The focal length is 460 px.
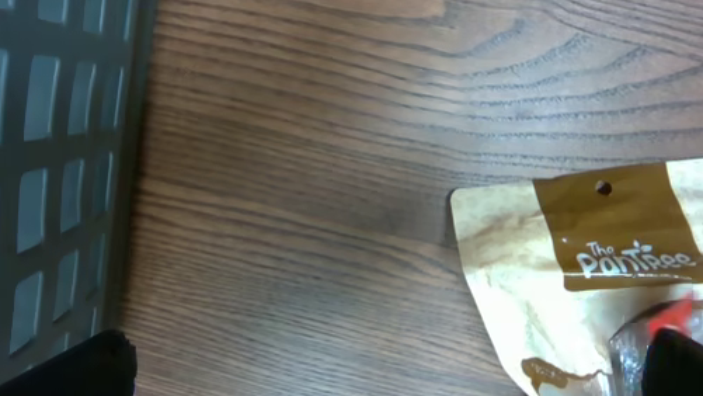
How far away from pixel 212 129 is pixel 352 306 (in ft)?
0.404

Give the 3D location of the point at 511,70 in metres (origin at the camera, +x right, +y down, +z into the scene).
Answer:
(0.082, -0.065, 0.229)

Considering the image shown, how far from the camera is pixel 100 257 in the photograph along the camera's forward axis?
0.219 m

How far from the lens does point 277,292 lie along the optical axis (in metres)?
0.260

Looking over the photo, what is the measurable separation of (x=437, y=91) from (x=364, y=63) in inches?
1.59

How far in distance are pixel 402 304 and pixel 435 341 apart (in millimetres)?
30

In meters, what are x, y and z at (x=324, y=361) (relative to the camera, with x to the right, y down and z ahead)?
(-0.015, 0.094, 0.265)

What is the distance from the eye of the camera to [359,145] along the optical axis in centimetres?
24.2

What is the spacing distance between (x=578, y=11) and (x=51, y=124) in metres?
0.235

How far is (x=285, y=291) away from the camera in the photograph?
0.260 metres

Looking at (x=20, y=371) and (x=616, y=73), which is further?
(x=616, y=73)

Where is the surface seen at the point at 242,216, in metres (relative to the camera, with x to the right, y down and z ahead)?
(-0.060, 0.010, 0.254)

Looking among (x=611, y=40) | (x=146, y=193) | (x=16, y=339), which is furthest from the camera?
(x=146, y=193)

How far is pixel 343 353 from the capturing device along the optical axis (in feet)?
0.863

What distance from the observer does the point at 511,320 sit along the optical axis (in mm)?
235

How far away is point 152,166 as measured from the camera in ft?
0.831

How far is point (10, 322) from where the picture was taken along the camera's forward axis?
0.157m

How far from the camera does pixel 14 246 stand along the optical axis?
0.151 meters

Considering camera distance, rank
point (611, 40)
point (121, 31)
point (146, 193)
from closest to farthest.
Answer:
point (121, 31)
point (611, 40)
point (146, 193)

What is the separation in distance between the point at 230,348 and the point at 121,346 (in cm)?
19.0

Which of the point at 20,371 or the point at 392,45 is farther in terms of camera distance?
the point at 392,45

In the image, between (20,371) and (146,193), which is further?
(146,193)

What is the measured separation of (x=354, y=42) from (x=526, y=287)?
0.153 m
